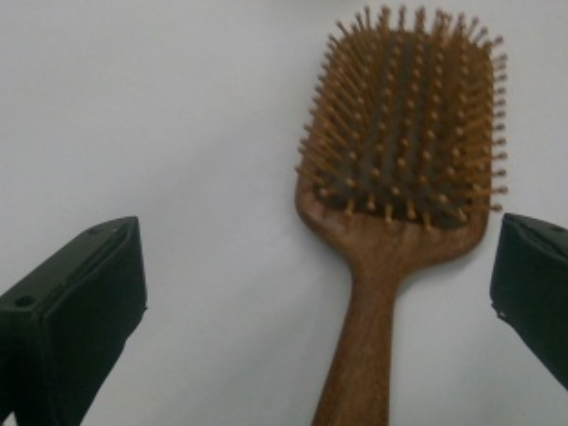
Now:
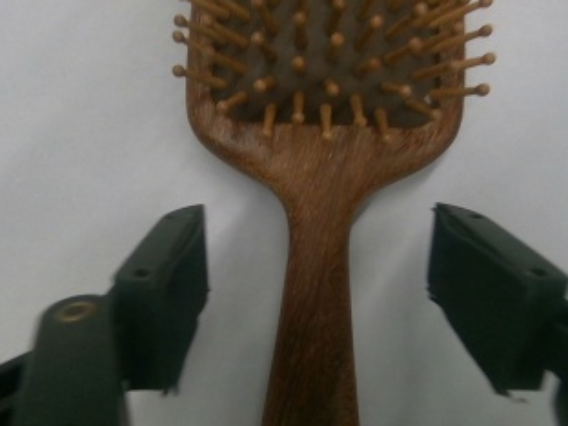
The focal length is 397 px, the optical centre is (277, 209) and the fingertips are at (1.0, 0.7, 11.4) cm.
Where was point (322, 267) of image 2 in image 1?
[373, 312]
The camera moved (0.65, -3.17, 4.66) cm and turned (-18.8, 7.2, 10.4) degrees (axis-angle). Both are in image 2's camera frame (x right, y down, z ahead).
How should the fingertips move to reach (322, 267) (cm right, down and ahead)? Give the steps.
Match in image 1: (373, 312)
Lens distortion: small
Corrected for the turn = (373, 312) rotated by (18.8, -7.2, -10.4) degrees = (324, 166)
Disparity in y = 166 − 267 = -101 px
Pixels from centre = 166 − 209 = -43 px
Depth = (focal length × move down − pixels from centre × move ahead) ÷ disparity = (397 × (-3.17) − (-43) × 4.66) ÷ (-101) = (-1258.49 − (-200.38)) ÷ (-101) = -1058.11 ÷ (-101) = 10.5 cm
Right of the camera = (x − centre x) × depth ÷ focal length = (322 − 277) × 10.5 ÷ 397 = 1.2 cm
Down from the camera = (y − centre y) × depth ÷ focal length = (267 − 209) × 10.5 ÷ 397 = 1.5 cm
Offset = (right, down, depth) − fingertips = (1.2, 1.5, 10.5) − (1.0, 0.7, 11.4) = (0.2, 0.8, -0.9) cm
Would closing now pinch that exact spot? yes
